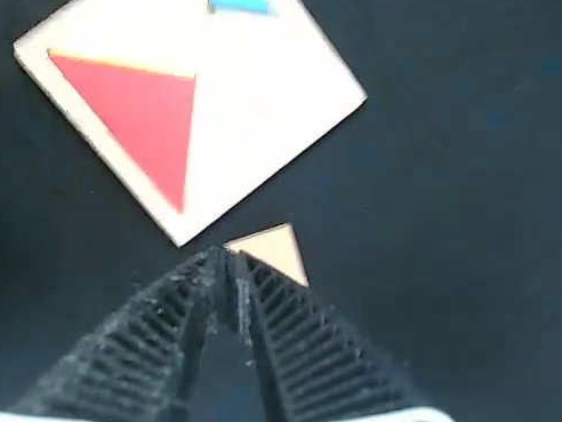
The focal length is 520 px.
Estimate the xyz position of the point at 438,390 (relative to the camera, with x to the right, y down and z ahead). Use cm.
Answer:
(9.1, 10.4, 31.0)

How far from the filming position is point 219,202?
0.259 metres

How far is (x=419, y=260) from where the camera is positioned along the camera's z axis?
29.5 cm

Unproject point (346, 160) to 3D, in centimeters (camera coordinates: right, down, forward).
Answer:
(3.5, -2.7, 27.7)

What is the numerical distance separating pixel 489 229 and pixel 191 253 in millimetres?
168

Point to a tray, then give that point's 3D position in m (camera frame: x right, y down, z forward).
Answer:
(267,79), at (-0.007, -0.066, 0.259)

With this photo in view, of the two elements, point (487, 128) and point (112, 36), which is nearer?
point (112, 36)

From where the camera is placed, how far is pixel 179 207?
254 millimetres

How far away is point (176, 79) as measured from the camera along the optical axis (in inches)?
9.80

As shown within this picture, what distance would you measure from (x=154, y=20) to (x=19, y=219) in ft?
0.375

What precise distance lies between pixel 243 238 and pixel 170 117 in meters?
0.070

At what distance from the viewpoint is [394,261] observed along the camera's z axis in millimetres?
292

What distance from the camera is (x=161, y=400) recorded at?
8.5 cm

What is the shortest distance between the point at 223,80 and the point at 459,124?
13.2 centimetres

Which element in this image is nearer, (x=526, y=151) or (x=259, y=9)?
(x=259, y=9)

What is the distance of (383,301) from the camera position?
11.55 inches

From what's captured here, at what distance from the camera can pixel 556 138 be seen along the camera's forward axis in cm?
30.2
